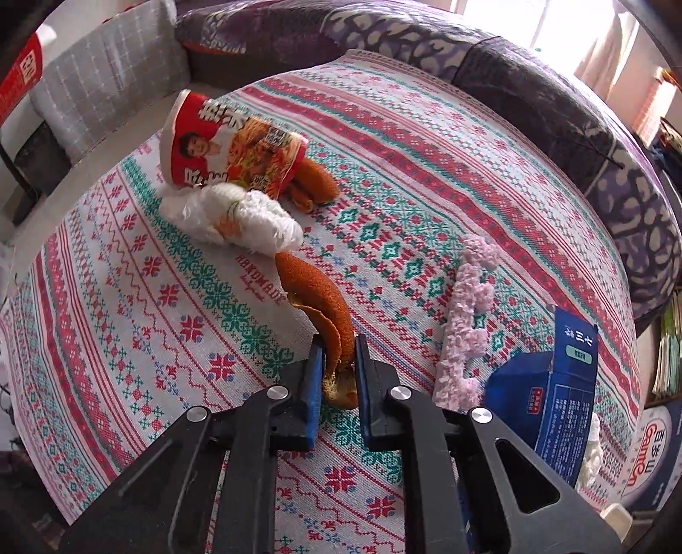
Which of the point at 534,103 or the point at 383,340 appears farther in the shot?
the point at 534,103

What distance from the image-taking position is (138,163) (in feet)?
0.594

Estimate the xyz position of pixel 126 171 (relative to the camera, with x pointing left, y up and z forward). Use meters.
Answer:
(0.210, 0.105, 0.177)

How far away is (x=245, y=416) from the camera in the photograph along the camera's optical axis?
2.53 inches

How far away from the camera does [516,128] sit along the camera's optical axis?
25.1 centimetres

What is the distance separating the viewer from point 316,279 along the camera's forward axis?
118mm

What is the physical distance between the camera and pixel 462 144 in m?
0.198

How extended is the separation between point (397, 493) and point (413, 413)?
79 millimetres

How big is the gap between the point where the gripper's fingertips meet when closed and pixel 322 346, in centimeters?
2.4

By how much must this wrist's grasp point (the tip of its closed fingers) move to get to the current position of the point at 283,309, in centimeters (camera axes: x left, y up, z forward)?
(3.2, 2.0, 1.0)

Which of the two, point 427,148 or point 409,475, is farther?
point 427,148

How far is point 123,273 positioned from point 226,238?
0.305 ft

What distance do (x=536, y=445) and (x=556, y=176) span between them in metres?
0.294

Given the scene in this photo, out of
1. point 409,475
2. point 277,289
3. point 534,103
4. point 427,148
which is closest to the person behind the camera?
point 409,475

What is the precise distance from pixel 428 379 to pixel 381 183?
134 millimetres

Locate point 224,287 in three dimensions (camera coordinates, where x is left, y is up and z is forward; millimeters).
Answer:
(66, -5, 139)

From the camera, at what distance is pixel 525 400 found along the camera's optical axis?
0.324 ft

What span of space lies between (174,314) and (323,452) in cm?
11.2

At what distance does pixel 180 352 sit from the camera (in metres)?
0.122

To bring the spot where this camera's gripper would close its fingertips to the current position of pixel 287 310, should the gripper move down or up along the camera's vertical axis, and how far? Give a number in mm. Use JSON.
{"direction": "up", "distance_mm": 19}

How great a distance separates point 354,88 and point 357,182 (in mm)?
151

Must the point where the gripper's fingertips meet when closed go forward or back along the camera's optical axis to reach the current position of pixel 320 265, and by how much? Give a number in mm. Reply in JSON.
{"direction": "forward", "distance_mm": 21}

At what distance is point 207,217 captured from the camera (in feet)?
0.413

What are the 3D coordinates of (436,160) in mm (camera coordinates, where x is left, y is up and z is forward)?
(-77, 96, 188)

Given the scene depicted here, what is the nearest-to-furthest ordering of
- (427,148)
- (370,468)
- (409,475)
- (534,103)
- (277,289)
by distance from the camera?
(409,475) → (370,468) → (277,289) → (427,148) → (534,103)

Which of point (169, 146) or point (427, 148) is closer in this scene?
point (169, 146)

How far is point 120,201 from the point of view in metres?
0.162
